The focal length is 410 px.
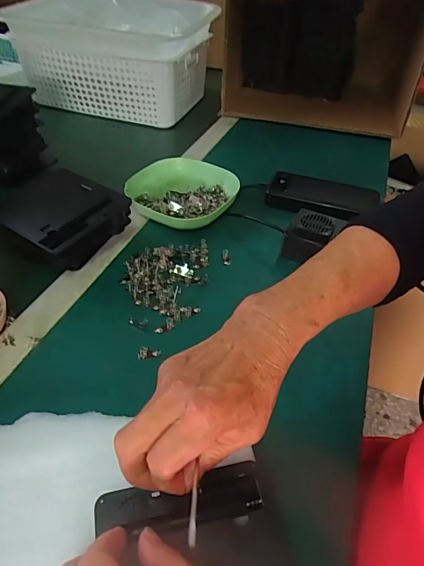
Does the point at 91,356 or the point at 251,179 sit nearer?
the point at 91,356

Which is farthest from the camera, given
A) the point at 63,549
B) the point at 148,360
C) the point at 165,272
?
the point at 165,272

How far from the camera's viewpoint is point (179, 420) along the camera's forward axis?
23.6cm

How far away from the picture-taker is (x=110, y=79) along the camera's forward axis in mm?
763

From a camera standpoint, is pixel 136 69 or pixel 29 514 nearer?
pixel 29 514

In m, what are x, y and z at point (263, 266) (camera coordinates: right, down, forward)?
(0.063, -0.020, 0.494)

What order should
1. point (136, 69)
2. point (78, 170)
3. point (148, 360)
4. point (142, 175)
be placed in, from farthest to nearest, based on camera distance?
point (78, 170), point (136, 69), point (142, 175), point (148, 360)

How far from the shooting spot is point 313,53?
0.886m

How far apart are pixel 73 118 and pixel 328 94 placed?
1.919 ft

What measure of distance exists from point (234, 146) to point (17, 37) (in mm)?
449

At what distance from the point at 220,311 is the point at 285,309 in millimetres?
156

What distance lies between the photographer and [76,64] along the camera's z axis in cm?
75.3

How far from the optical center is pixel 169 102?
780 millimetres

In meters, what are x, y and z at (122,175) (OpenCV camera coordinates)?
(-0.204, -0.246, 0.936)

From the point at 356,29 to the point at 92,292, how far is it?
81.5 cm

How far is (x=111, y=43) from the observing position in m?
0.703

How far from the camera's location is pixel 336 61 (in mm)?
904

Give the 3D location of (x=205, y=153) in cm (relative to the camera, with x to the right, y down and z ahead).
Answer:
(-1.2, -25.1, 79.0)

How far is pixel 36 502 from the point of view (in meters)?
0.271

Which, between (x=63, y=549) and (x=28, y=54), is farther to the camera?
(x=28, y=54)

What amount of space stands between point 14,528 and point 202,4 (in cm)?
95.8

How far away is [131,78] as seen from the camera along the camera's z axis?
2.447 feet

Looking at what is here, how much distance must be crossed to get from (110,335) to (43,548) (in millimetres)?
186
